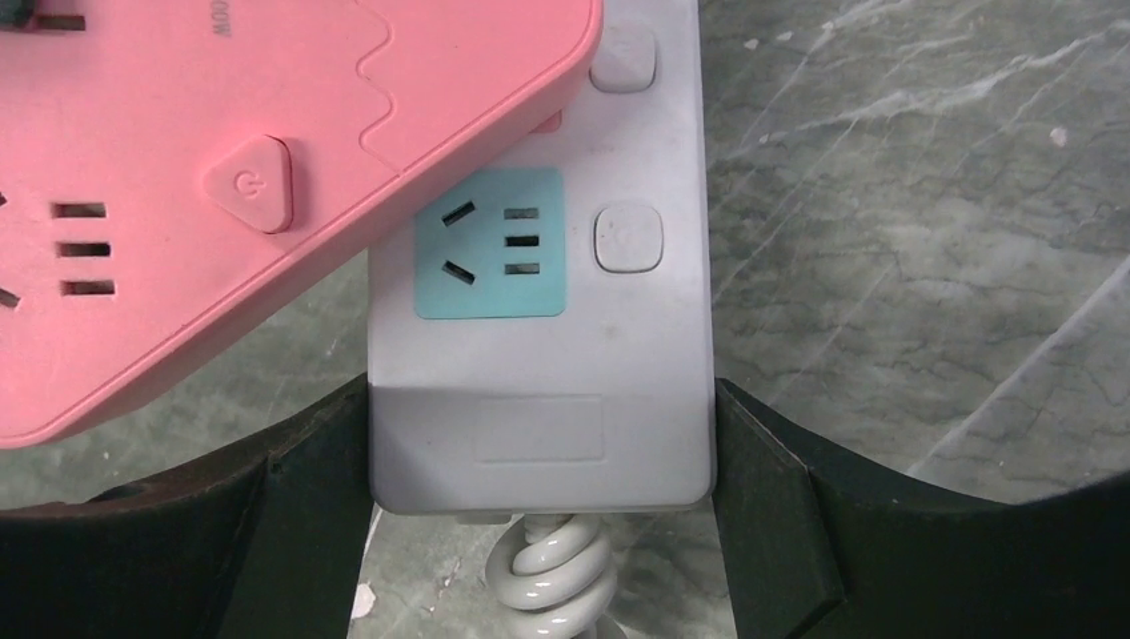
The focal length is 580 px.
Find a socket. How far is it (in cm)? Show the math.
Location: (492, 225)
Opposite edges: (415, 243), (564, 243)
Apparent size = 564 - 415 = 149 px
Real size ≈ 3.2 cm
Distance from the camera = focal length × real size / apparent size = 580 × 3.2 / 149 = 12.5 cm
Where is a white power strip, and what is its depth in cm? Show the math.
Location: (543, 358)
Opposite edges: (371, 260), (708, 254)
Apparent size = √((708 - 371)² + (260 - 254)²) = 337 px
Real size ≈ 7.3 cm
Distance from the camera = focal length × real size / apparent size = 580 × 7.3 / 337 = 12.6 cm
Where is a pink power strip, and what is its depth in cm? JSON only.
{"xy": [233, 132], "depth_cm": 9.4}
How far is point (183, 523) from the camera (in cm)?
6.8
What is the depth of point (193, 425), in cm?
25.0
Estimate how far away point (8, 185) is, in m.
0.091
